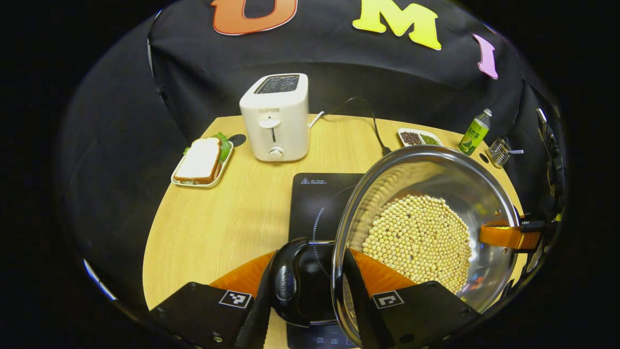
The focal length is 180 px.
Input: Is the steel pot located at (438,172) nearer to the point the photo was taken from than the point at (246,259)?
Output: Yes
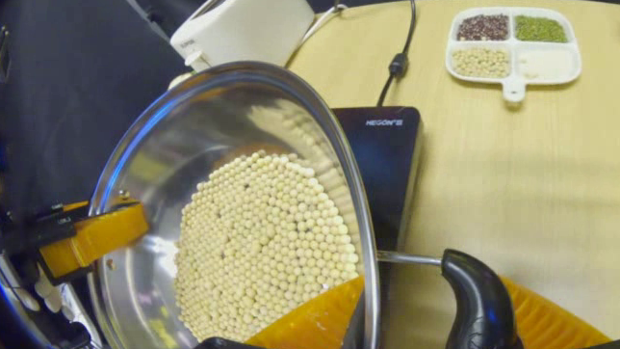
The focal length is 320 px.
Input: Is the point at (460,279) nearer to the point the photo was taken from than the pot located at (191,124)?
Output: Yes
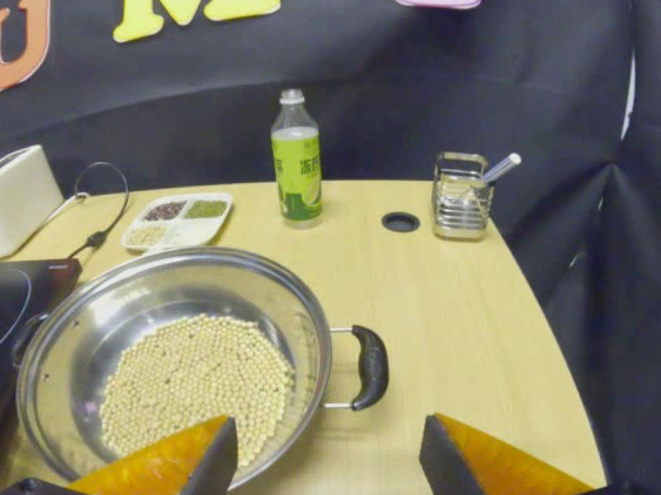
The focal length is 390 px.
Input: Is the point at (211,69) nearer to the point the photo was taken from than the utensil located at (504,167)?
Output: No
